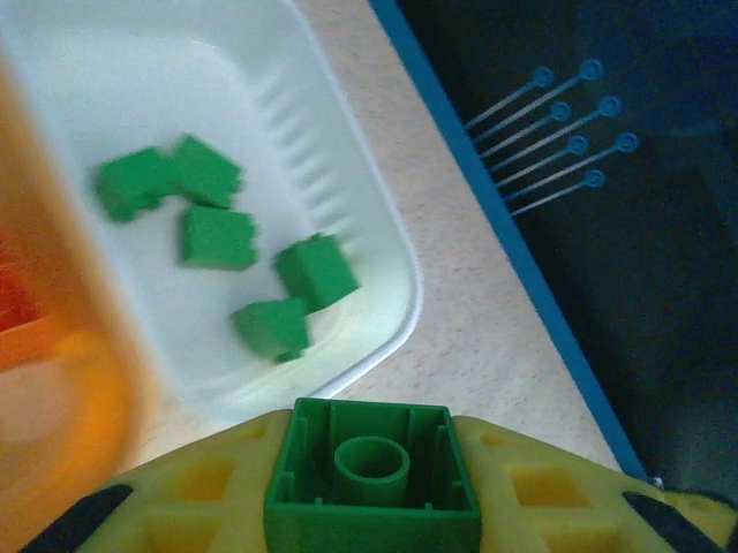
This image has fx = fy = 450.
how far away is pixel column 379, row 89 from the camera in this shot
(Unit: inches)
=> 16 inches
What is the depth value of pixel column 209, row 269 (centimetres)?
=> 25 centimetres
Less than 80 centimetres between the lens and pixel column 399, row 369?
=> Yes
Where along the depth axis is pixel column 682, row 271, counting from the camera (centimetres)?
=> 43 centimetres
